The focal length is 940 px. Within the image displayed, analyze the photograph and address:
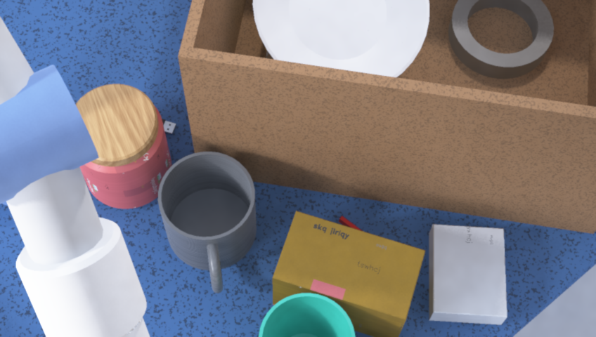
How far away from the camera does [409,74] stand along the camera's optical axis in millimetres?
1005

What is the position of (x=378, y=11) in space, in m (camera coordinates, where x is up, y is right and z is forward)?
(0.157, 0.081, 0.939)

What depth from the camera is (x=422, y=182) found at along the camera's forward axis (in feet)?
2.922

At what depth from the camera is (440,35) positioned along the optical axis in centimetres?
102.7

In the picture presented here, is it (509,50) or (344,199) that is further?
(509,50)

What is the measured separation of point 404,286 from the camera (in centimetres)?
82.1

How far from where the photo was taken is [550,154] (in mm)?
802

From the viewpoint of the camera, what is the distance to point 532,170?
2.732ft

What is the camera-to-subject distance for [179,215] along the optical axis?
0.927 meters

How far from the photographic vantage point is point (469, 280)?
880mm

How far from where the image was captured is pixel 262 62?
0.753 meters

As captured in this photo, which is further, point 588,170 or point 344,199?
point 344,199

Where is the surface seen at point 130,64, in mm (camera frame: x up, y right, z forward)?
(111, -180, 1005)

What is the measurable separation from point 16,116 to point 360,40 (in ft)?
1.669

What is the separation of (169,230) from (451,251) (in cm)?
26.7

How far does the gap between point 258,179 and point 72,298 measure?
17.25 inches

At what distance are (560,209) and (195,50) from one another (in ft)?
1.263

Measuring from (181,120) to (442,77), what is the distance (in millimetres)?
281

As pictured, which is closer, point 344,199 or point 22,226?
point 22,226

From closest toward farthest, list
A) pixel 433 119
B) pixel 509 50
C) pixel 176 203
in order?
pixel 433 119, pixel 176 203, pixel 509 50

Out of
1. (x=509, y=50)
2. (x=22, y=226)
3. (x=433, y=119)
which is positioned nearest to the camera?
(x=22, y=226)

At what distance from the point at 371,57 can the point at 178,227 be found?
0.254 m

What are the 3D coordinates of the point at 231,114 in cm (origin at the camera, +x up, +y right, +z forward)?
(4.8, -5.9, 82.7)
